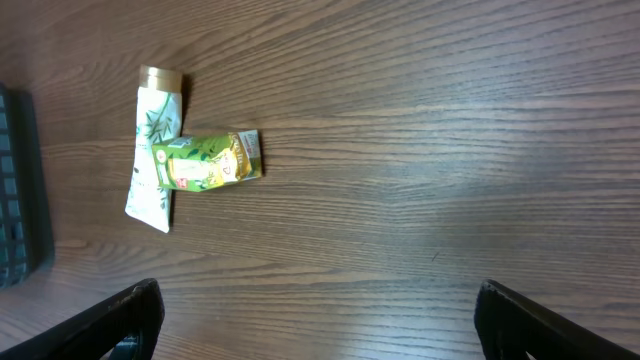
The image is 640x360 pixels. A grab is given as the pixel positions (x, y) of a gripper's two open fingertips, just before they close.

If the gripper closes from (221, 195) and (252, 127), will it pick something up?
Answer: Yes

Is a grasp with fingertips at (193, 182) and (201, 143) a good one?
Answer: No

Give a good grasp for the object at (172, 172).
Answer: [[209, 128], [212, 198]]

